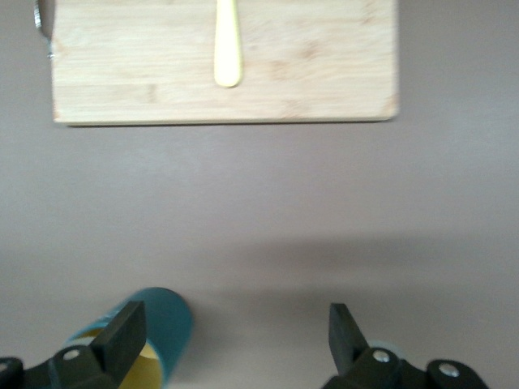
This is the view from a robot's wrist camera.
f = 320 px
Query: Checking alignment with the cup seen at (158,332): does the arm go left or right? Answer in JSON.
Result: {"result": "left"}
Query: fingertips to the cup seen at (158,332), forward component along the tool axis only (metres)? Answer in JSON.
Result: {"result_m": 0.084}
